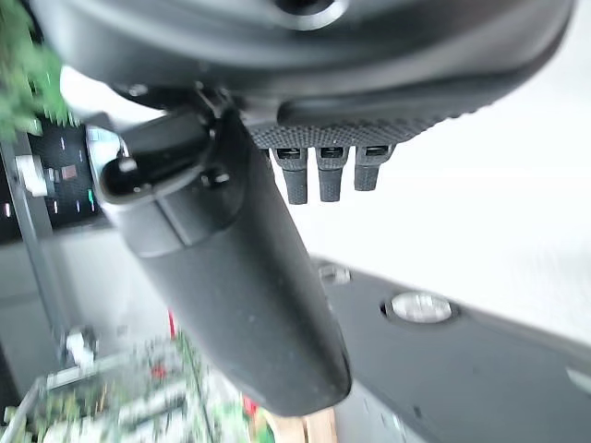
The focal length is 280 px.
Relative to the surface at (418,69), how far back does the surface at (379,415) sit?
Roughly 40.1 centimetres
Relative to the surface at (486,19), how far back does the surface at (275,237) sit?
Roughly 2.5 centimetres
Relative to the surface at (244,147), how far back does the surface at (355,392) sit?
Roughly 44.3 centimetres
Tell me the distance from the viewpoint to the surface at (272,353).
Roughly 7.5 centimetres
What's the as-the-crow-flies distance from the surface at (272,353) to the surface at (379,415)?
Roughly 47.9 centimetres
